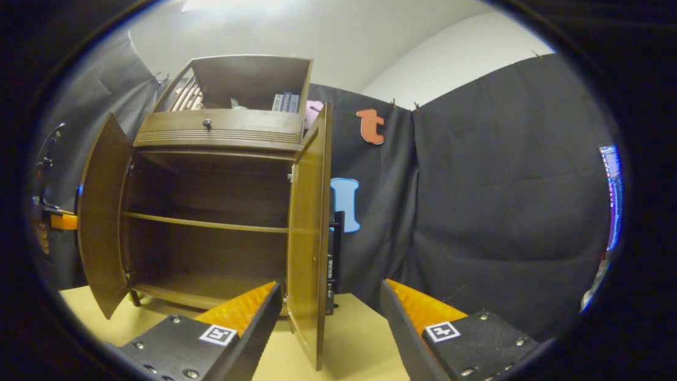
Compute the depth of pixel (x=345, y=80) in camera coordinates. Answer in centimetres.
Maybe 234.4 centimetres.
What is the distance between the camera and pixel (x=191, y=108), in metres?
Approximately 0.734 metres.
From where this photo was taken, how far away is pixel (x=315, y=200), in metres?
0.286 metres from the camera.
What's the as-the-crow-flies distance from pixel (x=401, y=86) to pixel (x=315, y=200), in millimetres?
2014 millimetres or so.
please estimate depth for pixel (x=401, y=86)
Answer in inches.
It's about 67.3 inches away.
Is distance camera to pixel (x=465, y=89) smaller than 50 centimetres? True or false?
false
